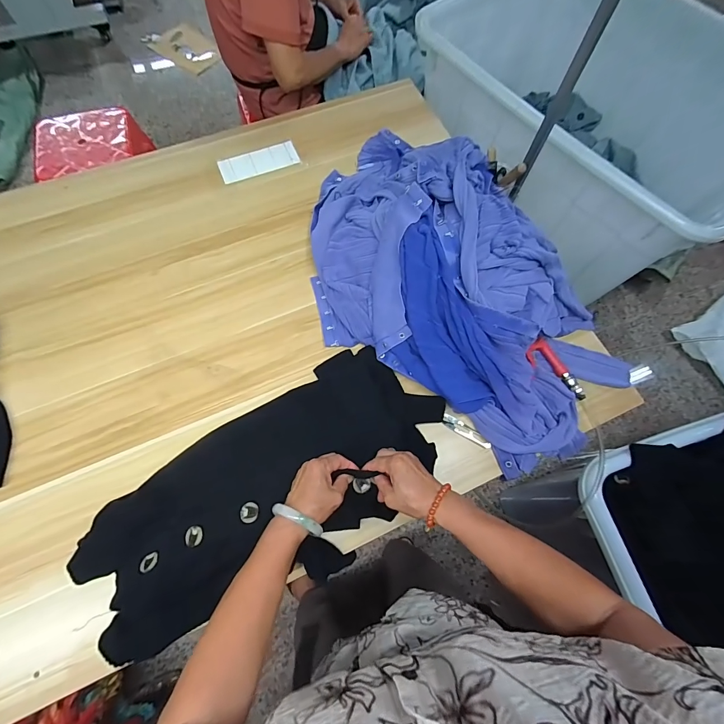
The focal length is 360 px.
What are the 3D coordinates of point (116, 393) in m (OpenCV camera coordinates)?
(-0.460, 0.058, 0.673)

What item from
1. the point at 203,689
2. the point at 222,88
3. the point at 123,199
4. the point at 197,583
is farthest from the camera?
the point at 222,88

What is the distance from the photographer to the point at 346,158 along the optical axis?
0.873 meters

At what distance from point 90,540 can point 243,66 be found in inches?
46.61

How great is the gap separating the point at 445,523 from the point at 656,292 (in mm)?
1694

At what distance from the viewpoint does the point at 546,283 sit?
25.81 inches

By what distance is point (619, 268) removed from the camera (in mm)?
1057

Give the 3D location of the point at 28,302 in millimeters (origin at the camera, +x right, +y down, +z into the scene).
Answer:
(-678, -120, 731)

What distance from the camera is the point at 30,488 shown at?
0.612 metres

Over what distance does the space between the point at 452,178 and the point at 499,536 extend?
1.920ft

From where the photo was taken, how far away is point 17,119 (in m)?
1.785

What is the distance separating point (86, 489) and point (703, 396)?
2.042 m

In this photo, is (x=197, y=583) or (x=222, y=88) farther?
(x=222, y=88)

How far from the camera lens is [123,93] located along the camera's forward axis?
1.956 m

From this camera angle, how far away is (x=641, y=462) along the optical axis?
0.718 metres

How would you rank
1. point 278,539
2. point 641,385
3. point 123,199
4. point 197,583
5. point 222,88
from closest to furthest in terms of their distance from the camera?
point 278,539 < point 197,583 < point 123,199 < point 641,385 < point 222,88

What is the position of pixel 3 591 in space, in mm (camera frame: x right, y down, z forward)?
(-556, 356, 557)

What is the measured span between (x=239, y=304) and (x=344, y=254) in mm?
240

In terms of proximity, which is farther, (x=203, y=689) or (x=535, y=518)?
(x=535, y=518)

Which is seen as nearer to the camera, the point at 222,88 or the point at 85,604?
the point at 85,604

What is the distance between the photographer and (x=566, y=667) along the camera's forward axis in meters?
0.259

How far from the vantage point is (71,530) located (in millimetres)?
599

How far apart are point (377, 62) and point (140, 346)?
1.081 meters
